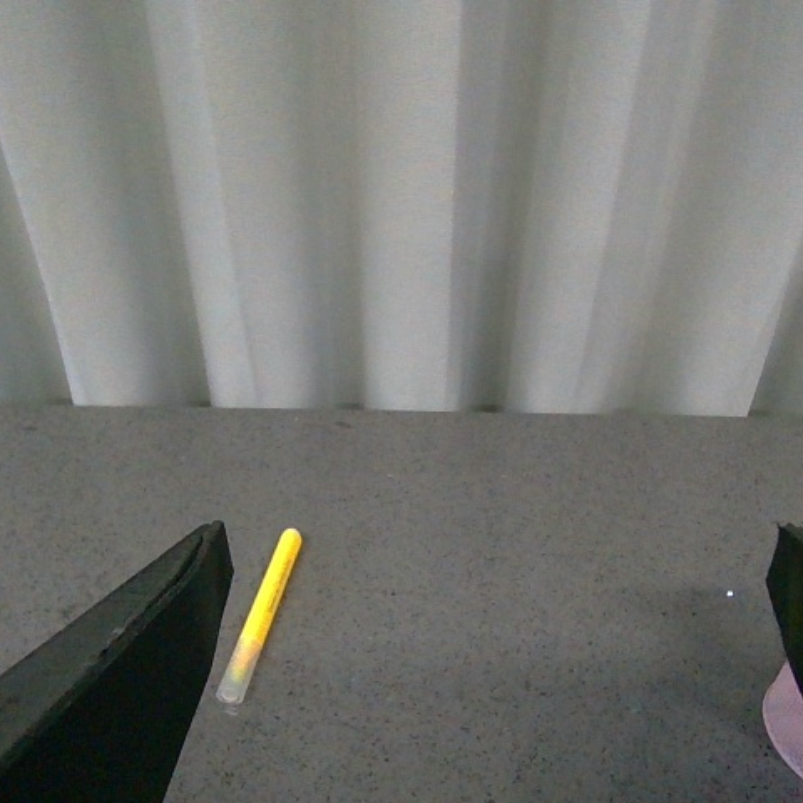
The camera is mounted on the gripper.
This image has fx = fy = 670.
By how much, and which way, is the yellow pen located at column 256, row 628 off to the side of the gripper, in cm? A rough figure will do. Don't use digits.
Answer:
twelve centimetres left
After a 10 centimetres push forward along its pointing axis, is the end effector still shy of the yellow pen located at column 256, row 628?
Answer:
yes
How far vertically does the yellow pen located at column 256, row 628 sit from the gripper's forward line, in the gripper's own frame, in cm? A rough figure will do. Don't use digits.
Answer:
twenty-five centimetres down
